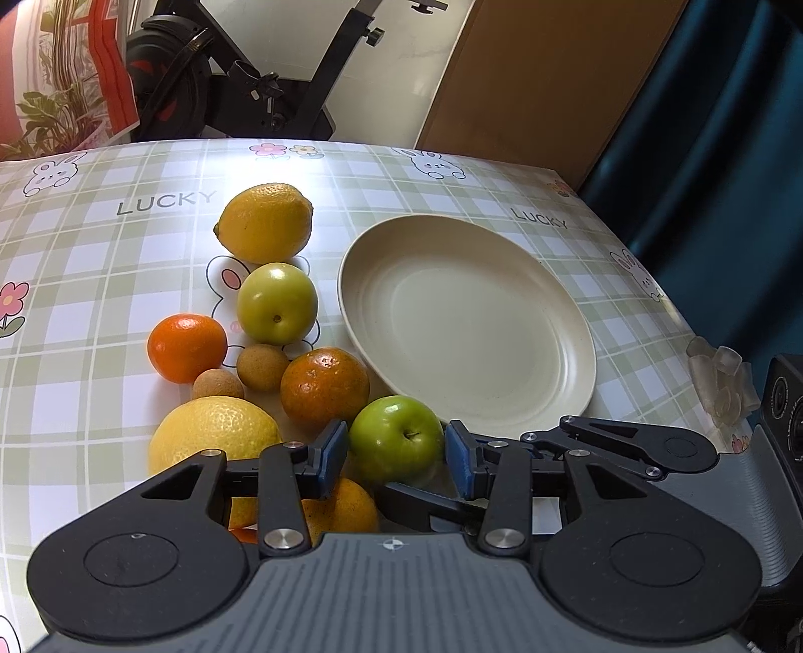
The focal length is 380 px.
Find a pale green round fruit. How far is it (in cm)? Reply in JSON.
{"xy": [277, 303], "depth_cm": 18.3}
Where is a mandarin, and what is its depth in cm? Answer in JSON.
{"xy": [186, 346], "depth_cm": 16.0}
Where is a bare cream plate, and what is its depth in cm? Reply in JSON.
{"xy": [467, 321], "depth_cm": 26.4}
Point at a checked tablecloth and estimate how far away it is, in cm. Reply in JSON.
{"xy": [101, 282], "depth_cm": 19.5}
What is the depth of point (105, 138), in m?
0.680
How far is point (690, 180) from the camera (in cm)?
41.3
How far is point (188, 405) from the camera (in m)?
0.129
